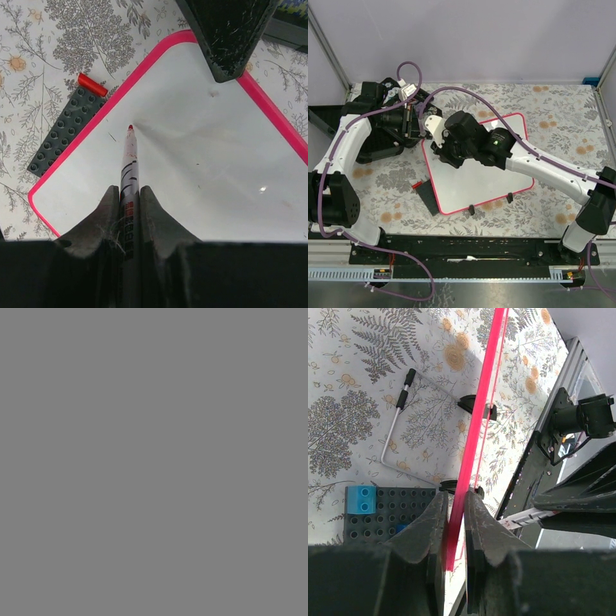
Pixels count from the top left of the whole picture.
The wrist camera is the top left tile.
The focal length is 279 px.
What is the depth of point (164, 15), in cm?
37.1
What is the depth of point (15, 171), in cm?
36.0
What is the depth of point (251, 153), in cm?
17.1
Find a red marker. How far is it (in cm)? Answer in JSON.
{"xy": [129, 161], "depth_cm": 15.7}
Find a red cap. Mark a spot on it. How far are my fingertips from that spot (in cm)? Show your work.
Where the fingertips would meet: pixel (130, 191), depth ≈ 14.9 cm
Red cap: pixel (92, 85), depth ≈ 35.3 cm
Forward = object depth − fingertip depth = 35.3 − 14.9 = 20.4 cm
Right of the fingertips ≈ -5.0 cm
Down from the fingertips ≈ -10.9 cm
Straight-line distance = √(forward² + right² + down²) = √(20.4² + (-5.0)² + (-10.9)²) = 23.7 cm
